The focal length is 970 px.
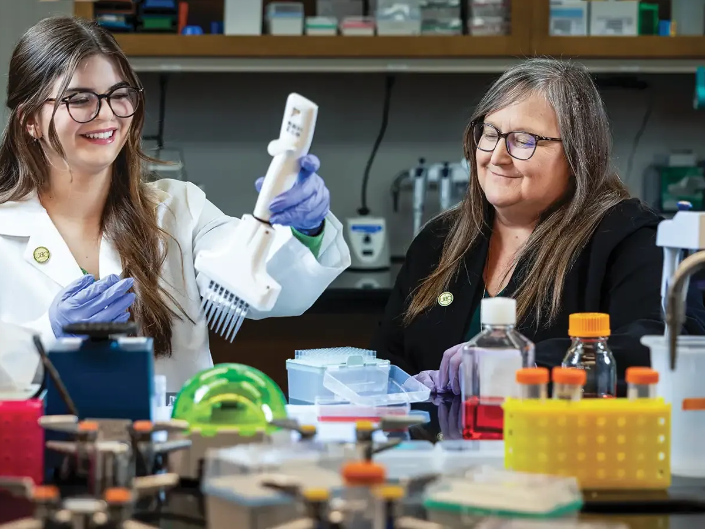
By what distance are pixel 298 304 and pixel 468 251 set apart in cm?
45

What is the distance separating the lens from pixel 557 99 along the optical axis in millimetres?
2200

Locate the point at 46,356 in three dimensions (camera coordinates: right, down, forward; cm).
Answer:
(-41, 12, 127)

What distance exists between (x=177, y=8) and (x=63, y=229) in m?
1.53

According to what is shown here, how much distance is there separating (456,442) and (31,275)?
1116 mm

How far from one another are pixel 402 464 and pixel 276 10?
2533mm

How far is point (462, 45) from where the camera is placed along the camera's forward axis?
3.38 metres

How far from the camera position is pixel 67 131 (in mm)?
2017

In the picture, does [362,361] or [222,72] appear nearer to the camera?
[362,361]

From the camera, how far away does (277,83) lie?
12.5ft

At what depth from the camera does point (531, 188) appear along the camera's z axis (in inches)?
86.3

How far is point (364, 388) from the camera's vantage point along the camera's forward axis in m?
1.66

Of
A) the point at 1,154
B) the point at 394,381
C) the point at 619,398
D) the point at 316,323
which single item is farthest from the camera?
the point at 316,323

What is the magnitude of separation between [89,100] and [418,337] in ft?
2.96

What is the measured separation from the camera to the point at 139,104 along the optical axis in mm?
2107

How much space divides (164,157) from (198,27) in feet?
1.87

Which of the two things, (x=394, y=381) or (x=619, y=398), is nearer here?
(x=619, y=398)

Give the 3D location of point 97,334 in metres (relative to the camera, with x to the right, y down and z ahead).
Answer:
(-0.35, 0.10, 1.29)

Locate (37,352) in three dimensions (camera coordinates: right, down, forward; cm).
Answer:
(-43, 12, 131)

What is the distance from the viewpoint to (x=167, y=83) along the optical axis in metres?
3.75

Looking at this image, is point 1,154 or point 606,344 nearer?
point 606,344

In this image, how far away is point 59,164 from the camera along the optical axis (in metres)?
2.13

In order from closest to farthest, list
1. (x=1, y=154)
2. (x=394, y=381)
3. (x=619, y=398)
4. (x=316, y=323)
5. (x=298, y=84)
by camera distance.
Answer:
(x=619, y=398) → (x=394, y=381) → (x=1, y=154) → (x=316, y=323) → (x=298, y=84)
